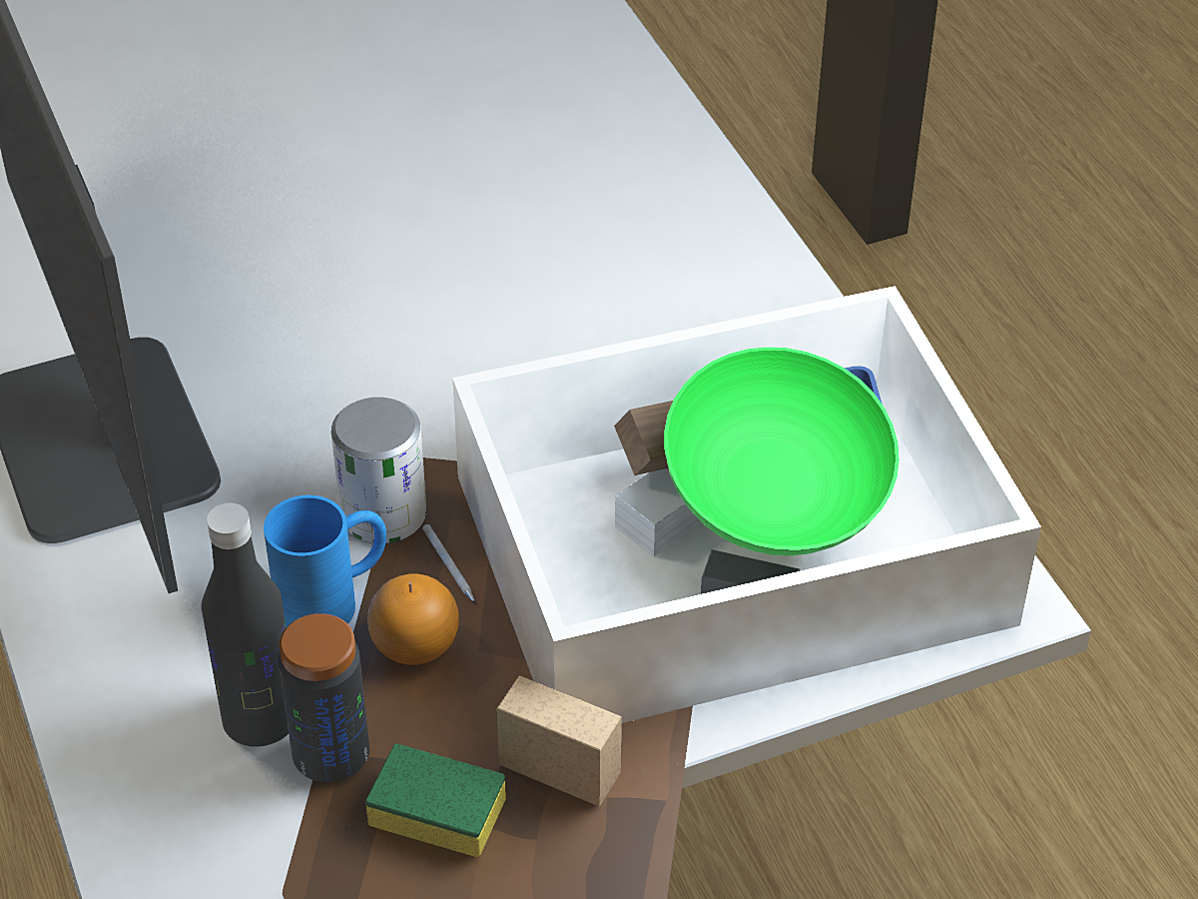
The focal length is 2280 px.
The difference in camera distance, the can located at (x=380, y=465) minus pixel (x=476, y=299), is -0.29 meters.
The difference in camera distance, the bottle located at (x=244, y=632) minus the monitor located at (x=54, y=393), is -0.36 meters.
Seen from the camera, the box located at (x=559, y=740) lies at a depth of 1.72 meters.
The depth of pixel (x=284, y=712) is 1.78 meters.
